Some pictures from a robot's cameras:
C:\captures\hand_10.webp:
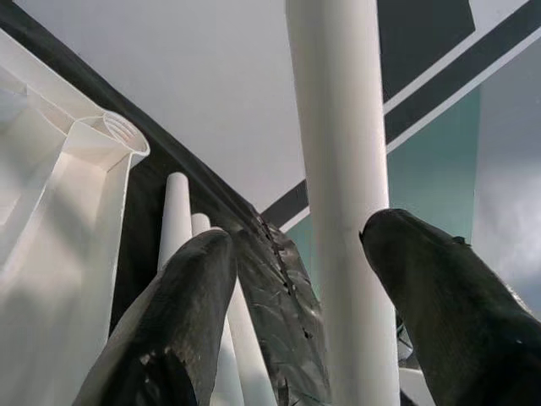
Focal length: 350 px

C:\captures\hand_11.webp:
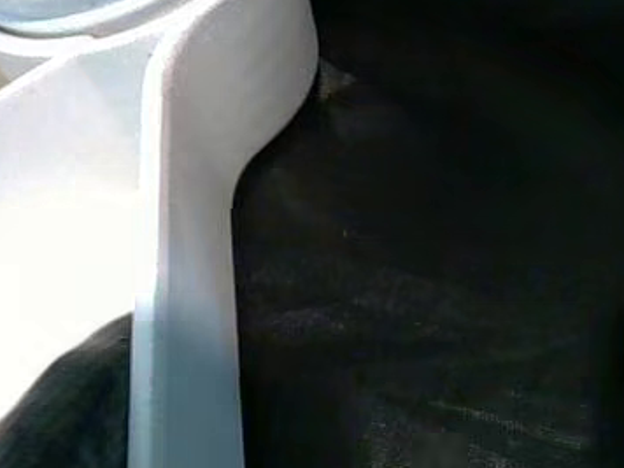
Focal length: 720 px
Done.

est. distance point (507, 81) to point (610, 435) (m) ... 0.07
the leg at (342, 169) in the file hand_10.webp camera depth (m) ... 0.11
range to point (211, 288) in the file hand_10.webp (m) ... 0.08
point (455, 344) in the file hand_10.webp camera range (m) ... 0.06
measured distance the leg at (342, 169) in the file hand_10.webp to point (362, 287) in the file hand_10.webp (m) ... 0.04
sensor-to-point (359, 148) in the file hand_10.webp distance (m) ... 0.11
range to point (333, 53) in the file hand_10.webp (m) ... 0.10
